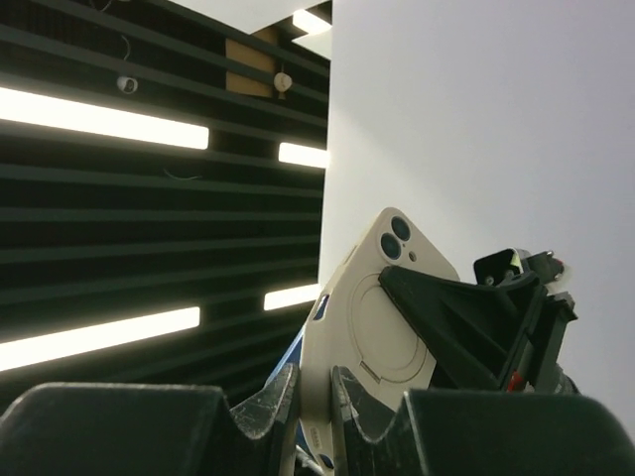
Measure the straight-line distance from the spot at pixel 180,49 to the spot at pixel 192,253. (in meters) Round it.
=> 1.1m
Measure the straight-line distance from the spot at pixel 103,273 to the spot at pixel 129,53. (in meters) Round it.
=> 1.1m
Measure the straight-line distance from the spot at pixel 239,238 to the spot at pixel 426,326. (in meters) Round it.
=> 2.5m
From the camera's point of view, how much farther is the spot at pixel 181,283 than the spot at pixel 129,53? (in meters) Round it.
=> 0.6m
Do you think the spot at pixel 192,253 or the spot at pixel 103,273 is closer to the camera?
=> the spot at pixel 103,273
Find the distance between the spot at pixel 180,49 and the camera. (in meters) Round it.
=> 1.9m
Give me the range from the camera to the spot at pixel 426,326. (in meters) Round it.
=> 0.2m
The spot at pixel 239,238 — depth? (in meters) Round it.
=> 2.6m
